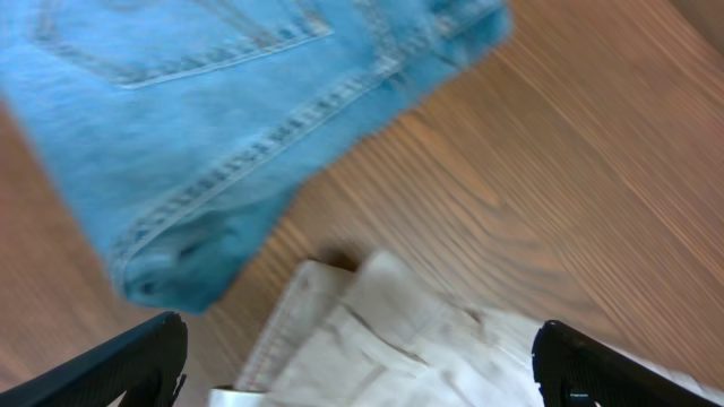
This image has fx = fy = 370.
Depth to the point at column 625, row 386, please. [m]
0.064 meters
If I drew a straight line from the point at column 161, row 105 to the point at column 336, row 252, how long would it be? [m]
0.130 meters
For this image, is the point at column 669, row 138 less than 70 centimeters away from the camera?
yes
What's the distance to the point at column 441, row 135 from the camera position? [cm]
26.6 centimeters
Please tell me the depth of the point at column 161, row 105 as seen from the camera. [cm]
19.0 centimeters
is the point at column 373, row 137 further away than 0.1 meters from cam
yes
